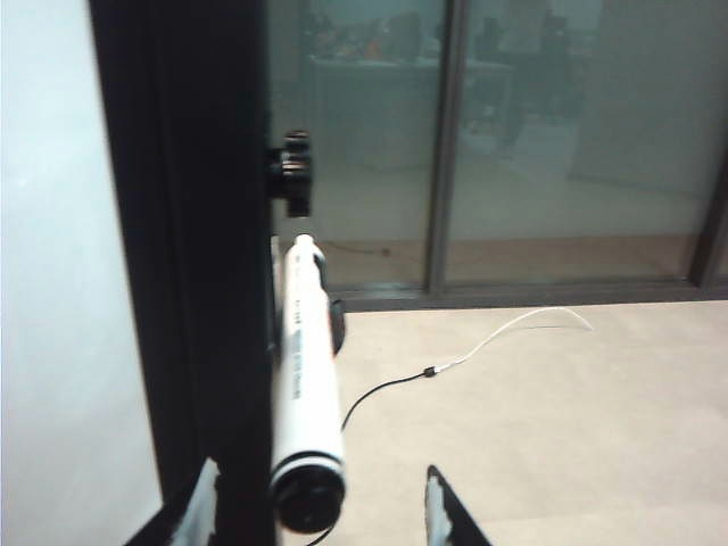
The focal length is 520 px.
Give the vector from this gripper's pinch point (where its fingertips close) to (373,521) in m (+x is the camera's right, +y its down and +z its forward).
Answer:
(0.016, 0.503, 1.026)

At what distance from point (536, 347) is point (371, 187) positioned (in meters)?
0.799

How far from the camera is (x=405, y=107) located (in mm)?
1703

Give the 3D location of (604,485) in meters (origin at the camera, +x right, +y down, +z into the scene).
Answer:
(0.564, 0.515, 1.252)

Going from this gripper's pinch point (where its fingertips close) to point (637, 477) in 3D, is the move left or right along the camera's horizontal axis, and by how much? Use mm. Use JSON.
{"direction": "right", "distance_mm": 666}

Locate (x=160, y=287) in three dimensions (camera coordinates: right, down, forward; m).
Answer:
(-0.053, 0.004, 0.131)

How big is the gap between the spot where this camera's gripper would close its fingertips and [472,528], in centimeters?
2.9

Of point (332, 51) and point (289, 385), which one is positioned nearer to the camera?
point (289, 385)

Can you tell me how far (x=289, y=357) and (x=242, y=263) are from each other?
0.097 ft

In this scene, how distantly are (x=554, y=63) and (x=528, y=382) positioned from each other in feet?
3.363

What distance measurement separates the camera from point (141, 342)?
14.1 cm

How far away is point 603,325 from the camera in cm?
192.3

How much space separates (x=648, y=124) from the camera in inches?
70.81

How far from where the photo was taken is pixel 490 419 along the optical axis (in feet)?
4.779

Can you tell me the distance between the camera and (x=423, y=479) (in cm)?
124.1

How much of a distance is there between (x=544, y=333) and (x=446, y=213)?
559mm

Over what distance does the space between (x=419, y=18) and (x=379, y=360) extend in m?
1.076

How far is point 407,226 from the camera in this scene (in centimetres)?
189.7

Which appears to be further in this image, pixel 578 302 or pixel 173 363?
pixel 578 302

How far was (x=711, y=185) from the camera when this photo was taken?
192.6cm

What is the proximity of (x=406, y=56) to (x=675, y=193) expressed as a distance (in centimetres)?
112.6

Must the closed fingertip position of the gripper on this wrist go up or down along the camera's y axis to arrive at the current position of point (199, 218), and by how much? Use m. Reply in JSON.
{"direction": "up", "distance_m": 0.049}

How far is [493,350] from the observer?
176.4 cm

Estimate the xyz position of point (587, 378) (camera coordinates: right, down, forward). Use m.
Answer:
(0.688, 0.339, 1.649)

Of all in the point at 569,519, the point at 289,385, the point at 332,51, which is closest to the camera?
the point at 289,385

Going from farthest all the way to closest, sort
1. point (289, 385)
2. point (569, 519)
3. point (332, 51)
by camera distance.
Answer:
1. point (332, 51)
2. point (569, 519)
3. point (289, 385)
